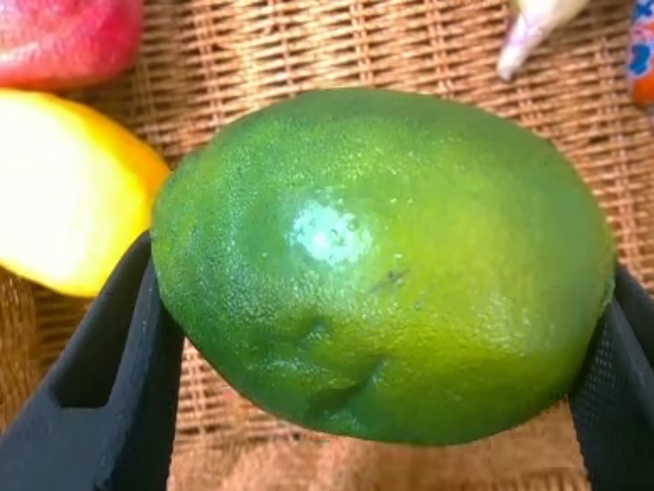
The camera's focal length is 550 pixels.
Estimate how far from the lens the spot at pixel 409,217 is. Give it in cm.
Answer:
7.8 cm.
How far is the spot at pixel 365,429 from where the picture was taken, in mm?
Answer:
90 mm.
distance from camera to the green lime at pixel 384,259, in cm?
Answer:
7.7 cm.
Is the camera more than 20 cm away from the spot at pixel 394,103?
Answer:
No.
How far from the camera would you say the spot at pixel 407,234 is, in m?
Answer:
0.078 m.
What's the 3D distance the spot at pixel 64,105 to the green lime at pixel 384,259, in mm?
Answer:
139 mm.
